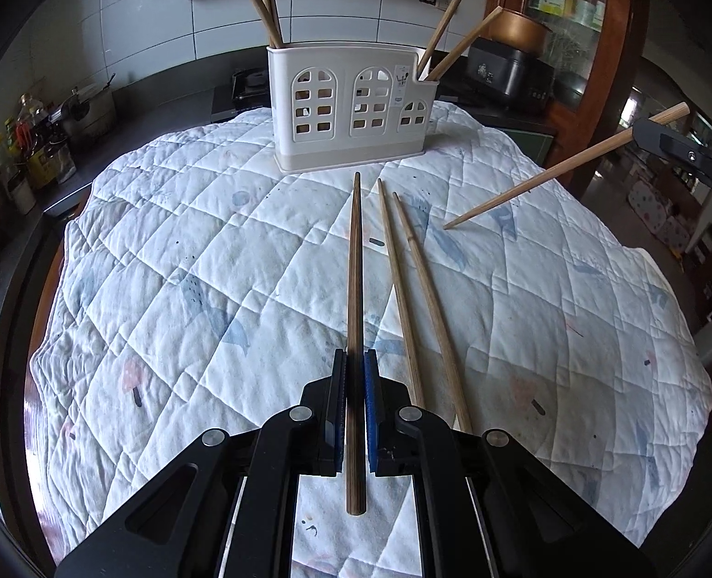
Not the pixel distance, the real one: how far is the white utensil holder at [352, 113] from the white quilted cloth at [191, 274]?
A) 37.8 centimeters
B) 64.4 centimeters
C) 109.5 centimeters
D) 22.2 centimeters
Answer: D)
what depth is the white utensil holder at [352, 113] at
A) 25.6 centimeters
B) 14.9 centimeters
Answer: A)
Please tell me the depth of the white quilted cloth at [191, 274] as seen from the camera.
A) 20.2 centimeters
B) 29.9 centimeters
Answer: A)
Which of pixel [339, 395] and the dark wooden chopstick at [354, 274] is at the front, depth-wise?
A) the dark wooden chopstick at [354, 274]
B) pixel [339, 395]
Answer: B)
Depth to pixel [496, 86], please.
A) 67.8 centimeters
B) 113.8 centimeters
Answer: A)
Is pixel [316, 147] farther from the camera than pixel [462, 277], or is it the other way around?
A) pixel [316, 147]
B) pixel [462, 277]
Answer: A)
